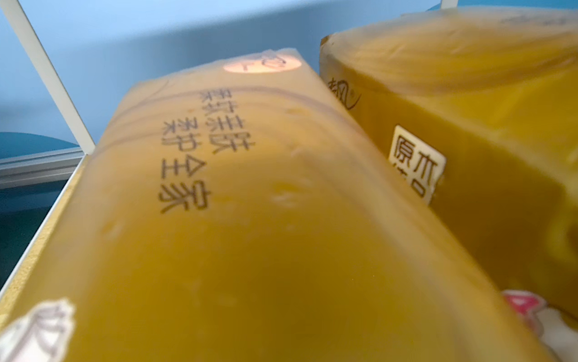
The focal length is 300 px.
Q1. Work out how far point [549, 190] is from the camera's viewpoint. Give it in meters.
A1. Close to 0.071 meters.

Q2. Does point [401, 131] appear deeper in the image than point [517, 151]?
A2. yes

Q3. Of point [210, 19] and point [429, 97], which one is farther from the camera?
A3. It would be point [210, 19].

